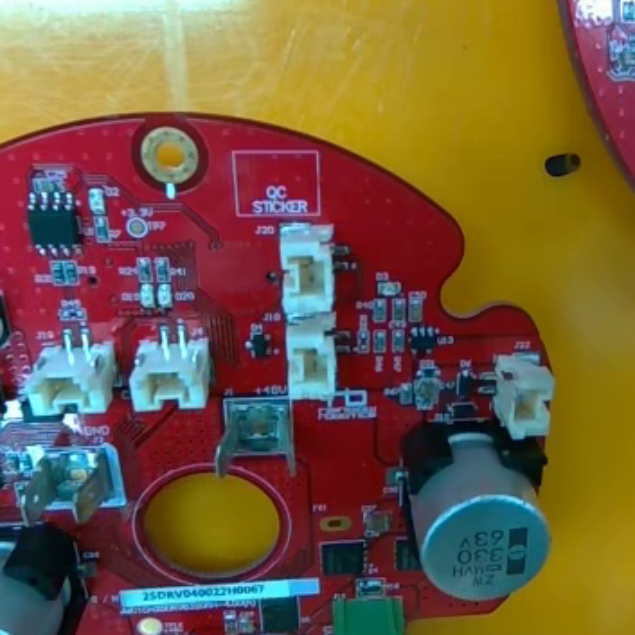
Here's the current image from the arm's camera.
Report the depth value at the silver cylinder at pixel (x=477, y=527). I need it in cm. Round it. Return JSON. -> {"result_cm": 8}
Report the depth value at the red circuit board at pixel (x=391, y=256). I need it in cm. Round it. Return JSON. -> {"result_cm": 8}
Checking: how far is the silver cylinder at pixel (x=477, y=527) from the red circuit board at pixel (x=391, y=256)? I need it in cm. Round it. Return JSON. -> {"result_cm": 3}
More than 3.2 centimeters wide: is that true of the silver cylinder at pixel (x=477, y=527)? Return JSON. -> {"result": false}
